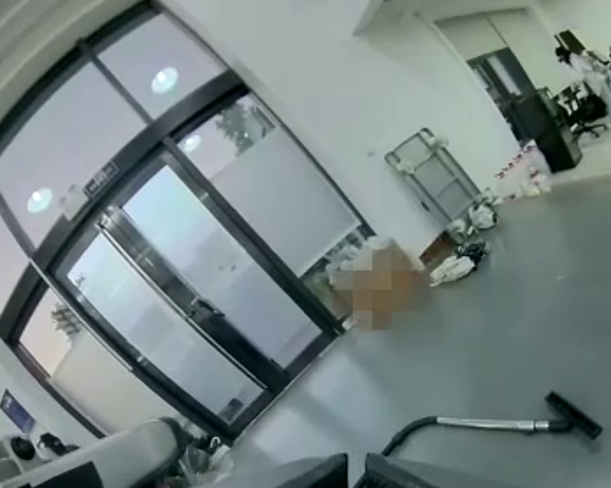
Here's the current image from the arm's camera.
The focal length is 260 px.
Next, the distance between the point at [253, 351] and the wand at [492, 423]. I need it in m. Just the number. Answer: 2.04
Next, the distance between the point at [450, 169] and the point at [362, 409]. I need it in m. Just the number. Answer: 2.33
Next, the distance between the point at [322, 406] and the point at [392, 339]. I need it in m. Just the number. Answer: 0.69
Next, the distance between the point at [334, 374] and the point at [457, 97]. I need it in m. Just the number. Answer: 3.20
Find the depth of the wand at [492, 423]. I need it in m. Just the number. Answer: 0.63
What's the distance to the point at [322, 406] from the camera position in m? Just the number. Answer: 1.59
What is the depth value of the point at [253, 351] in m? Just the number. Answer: 2.29
